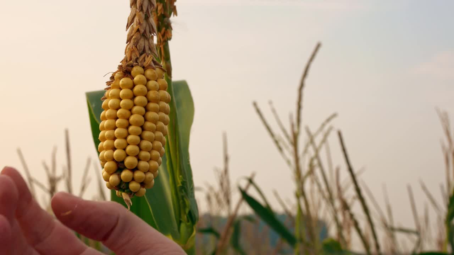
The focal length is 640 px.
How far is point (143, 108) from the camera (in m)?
0.84
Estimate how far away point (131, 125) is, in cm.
84.0
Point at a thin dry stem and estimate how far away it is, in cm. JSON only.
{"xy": [359, 193], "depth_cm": 108.9}
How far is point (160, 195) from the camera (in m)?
1.23
